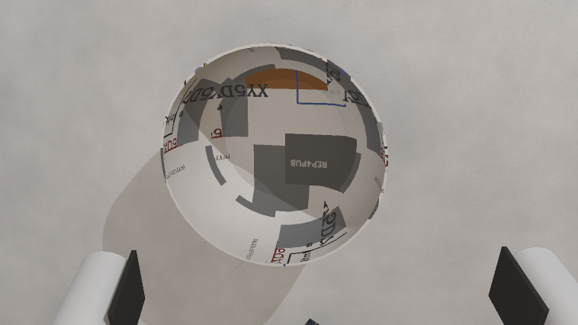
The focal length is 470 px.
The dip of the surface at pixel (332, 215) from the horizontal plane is 58 degrees.
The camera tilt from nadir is 19 degrees.
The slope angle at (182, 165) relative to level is 73 degrees.
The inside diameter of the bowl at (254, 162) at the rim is 107 millimetres.
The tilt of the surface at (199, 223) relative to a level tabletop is 86 degrees.
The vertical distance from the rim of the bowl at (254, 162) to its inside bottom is 41 millimetres.
